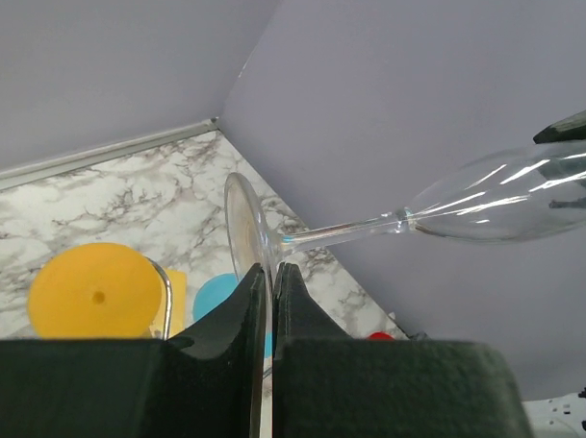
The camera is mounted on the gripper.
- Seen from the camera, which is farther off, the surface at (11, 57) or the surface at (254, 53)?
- the surface at (254, 53)
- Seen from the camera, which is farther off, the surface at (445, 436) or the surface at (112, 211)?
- the surface at (112, 211)
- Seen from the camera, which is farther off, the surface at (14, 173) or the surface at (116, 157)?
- the surface at (116, 157)
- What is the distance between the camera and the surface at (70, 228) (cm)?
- 60 centimeters
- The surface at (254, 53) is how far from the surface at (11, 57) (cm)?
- 50 centimeters
